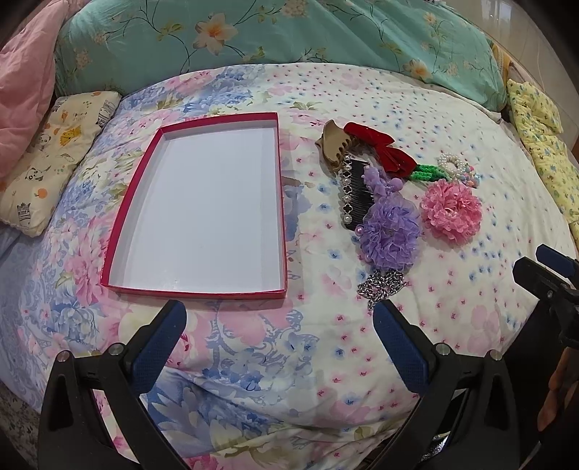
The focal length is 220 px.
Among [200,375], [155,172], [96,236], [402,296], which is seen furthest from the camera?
[155,172]

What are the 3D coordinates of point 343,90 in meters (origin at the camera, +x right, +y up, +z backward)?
(0.154, 0.344, -0.428)

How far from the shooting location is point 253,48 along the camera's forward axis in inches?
15.31

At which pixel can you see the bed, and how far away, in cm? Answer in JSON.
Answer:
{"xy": [290, 361], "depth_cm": 18.8}

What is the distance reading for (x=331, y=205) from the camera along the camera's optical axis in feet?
0.89

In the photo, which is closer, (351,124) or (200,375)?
(200,375)

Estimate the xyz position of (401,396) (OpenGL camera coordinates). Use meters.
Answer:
(0.118, -0.154, -0.149)

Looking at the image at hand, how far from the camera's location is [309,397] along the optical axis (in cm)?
16.4

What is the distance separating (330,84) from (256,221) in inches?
16.14

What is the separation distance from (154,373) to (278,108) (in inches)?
17.32

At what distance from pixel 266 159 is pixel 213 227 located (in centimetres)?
12.9

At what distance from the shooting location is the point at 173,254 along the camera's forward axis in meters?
0.24

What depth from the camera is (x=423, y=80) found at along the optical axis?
1.470ft

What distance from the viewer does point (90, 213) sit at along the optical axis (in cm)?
26.7

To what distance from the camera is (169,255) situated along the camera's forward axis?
236 millimetres

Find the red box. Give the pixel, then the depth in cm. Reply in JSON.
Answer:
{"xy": [280, 202], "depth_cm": 24.6}

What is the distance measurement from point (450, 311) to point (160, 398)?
1.006 ft

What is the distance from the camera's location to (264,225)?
0.25 m

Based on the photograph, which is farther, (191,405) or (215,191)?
(215,191)
